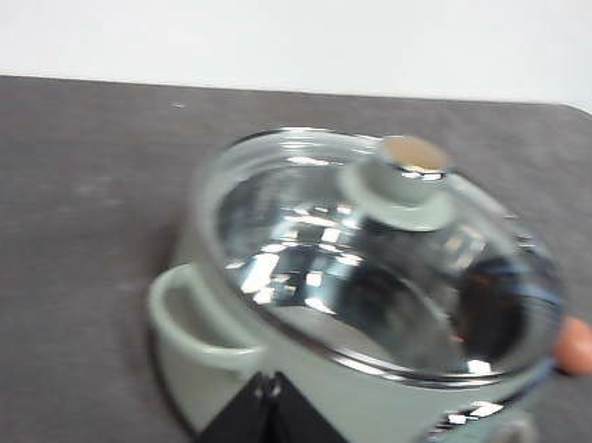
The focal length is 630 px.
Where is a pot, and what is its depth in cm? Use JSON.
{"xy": [345, 265], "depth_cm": 49.6}
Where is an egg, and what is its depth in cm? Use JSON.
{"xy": [580, 349], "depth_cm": 53.1}
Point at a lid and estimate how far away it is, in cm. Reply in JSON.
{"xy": [318, 255], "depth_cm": 49.3}
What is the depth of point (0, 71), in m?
0.720
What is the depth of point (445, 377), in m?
0.309
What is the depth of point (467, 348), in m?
0.451
